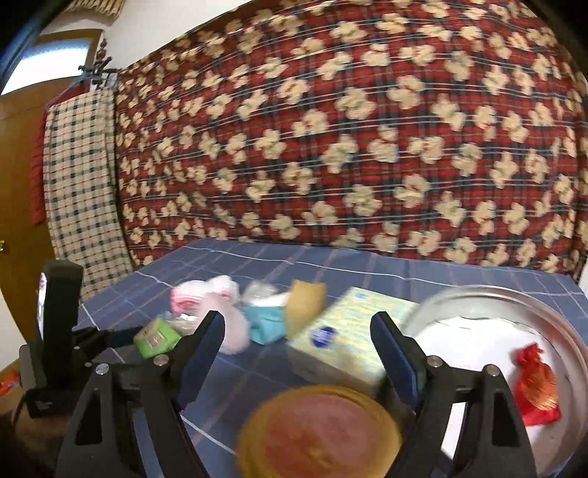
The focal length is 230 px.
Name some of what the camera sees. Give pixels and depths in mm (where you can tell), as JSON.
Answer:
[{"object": "sponge", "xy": [305, 305], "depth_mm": 253}, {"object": "cloth", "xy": [331, 265], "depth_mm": 465}, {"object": "metal basin", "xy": [515, 298]}, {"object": "red-and-gold pouch", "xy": [535, 386]}]

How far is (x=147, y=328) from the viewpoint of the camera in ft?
0.68

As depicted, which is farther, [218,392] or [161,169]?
[161,169]

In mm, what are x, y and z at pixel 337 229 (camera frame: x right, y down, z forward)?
(94, -55, 510)

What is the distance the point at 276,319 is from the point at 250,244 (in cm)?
36.8

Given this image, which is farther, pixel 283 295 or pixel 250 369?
pixel 283 295

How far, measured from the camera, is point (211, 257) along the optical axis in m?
0.55

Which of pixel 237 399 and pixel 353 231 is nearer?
pixel 237 399

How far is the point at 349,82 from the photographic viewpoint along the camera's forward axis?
352 millimetres

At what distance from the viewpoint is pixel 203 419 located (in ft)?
0.54

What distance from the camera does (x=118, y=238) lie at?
783 millimetres

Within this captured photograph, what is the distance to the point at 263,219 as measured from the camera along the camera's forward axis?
568 mm

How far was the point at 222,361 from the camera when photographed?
0.24m

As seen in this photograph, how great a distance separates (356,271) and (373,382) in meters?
0.29

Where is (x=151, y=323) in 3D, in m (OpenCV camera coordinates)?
(-0.168, 0.082, 0.214)

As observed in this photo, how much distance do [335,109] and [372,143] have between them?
103 millimetres

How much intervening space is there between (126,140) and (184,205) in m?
0.47

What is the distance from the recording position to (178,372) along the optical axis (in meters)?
0.07
